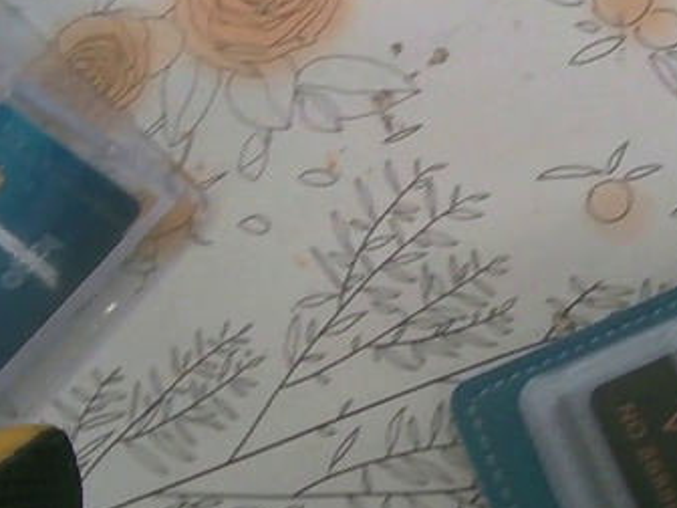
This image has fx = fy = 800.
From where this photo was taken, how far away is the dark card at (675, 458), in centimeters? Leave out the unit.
12.5
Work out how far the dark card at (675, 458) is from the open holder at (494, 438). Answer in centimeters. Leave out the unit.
3.0
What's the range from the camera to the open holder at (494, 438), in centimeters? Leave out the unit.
13.9
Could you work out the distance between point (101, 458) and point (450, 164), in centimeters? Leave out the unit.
8.7
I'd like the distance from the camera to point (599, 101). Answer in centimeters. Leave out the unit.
14.8
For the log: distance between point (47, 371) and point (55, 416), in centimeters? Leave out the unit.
0.9
